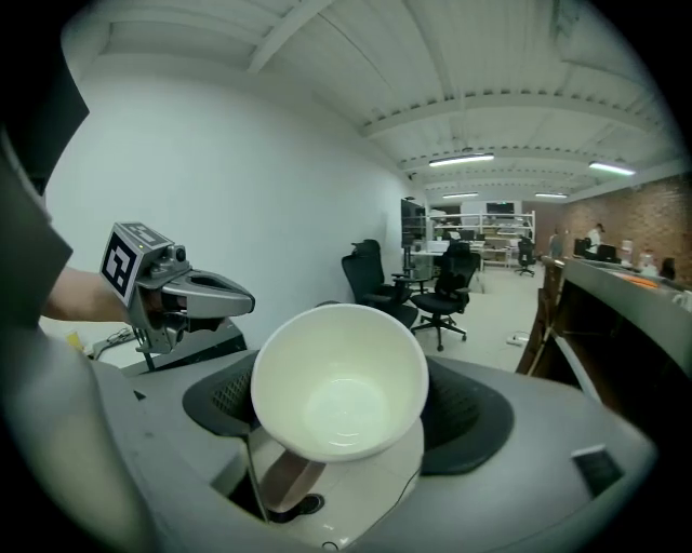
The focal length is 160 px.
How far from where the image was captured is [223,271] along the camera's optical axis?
878 millimetres

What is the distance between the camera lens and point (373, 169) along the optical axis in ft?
7.345

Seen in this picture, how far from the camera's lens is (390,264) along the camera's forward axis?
2.900 m

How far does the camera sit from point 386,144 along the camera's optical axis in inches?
97.46

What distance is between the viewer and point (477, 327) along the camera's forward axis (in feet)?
5.580

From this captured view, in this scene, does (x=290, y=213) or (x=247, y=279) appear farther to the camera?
(x=290, y=213)

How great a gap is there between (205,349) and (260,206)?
94.9cm

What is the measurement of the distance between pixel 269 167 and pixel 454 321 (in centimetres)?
267.0

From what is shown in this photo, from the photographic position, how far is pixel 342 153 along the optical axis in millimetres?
1666

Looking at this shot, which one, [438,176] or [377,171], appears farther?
[438,176]

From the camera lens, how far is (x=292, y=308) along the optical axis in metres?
1.333

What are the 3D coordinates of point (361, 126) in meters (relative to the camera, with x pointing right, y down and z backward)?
(0.297, -2.193, -1.910)

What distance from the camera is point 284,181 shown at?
1164 millimetres

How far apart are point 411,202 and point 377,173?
720 millimetres

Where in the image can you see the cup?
(337, 383)

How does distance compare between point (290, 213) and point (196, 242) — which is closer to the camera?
point (196, 242)

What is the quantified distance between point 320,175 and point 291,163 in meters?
0.345

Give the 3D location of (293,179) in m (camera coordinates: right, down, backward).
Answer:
(-0.401, -0.798, -1.223)
